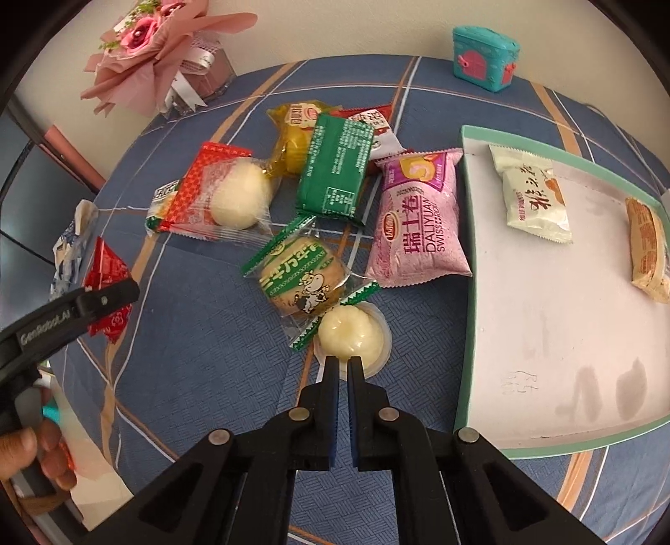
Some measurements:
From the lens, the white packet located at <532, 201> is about 0.138m away.
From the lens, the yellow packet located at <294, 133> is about 0.172m away.
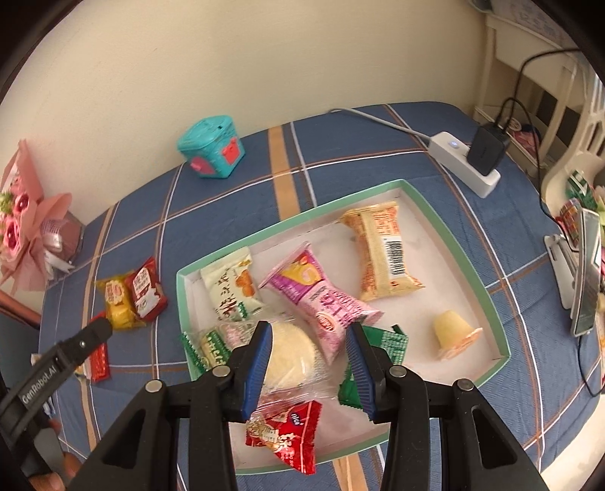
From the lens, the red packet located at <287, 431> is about 0.146m away.
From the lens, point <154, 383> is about 0.062m away.
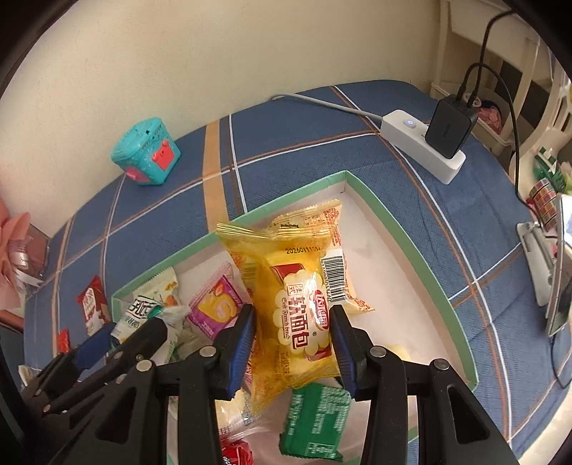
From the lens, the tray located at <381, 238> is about 0.194m away.
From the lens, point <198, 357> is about 0.070m away.
